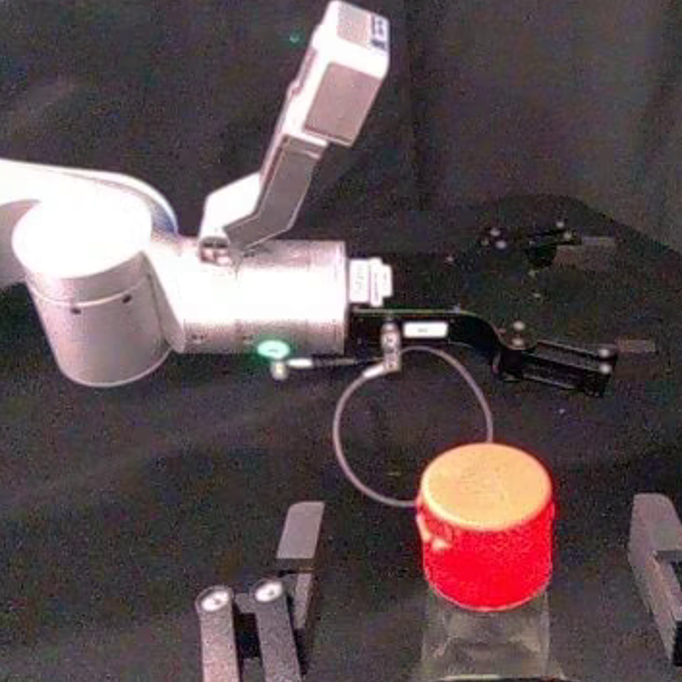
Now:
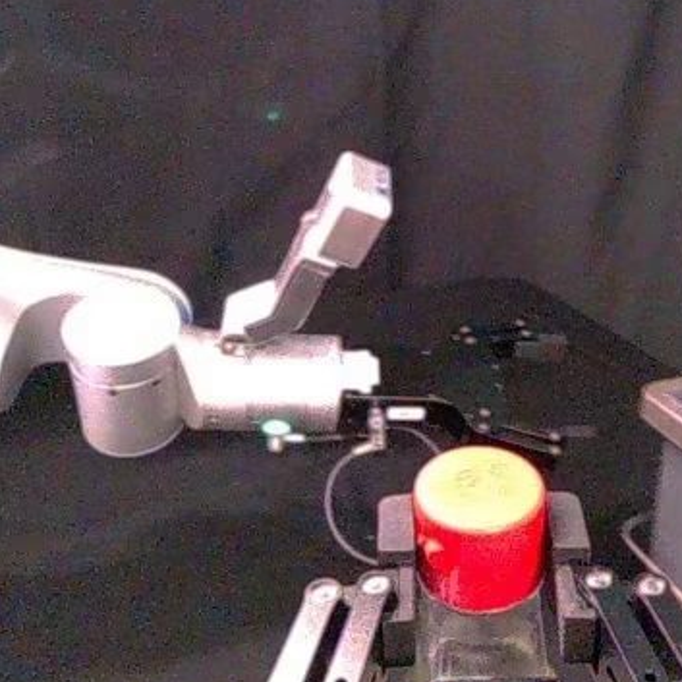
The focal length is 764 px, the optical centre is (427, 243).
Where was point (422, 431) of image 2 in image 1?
[445, 351]
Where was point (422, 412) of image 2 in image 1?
[444, 328]
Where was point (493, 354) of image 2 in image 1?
[529, 261]
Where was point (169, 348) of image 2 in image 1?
[138, 257]
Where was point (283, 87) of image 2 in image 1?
out of view
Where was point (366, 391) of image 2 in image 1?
[377, 304]
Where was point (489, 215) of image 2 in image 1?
[526, 124]
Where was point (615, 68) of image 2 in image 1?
out of view
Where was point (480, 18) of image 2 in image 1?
out of view
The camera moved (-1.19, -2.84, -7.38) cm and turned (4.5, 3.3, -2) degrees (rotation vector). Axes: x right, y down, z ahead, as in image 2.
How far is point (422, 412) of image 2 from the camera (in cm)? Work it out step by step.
Same point in image 1: (444, 328)
Lens distortion: small
With the camera's turn undone = (444, 328) rotated by (-4.5, -3.3, 2) degrees = (396, 389)
Parallax in x = 396 - 422 = -26 px
Pixels from centre = 396 - 427 = -31 px
Depth = (focal length · move right - pixels from centre · move ahead) / parallax = (764 · (-1.19) - (-31) · (-7.38)) / (-26) = (-909.16 - 228.78) / (-26) = -1137.94 / (-26) = 43.8 cm
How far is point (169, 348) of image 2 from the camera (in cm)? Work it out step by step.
Same point in image 1: (138, 257)
Lens distortion: small
With the camera's turn undone = (138, 257) rotated by (-4.5, -3.3, 2) degrees = (84, 307)
Parallax in x = 84 - 169 = -85 px
Pixels from centre = 84 - 427 = -343 px
Depth = (focal length · move right - pixels from centre · move ahead) / parallax = (764 · (-1.19) - (-343) · (-7.38)) / (-85) = (-909.16 - 2531.34) / (-85) = -3440.5 / (-85) = 40.5 cm
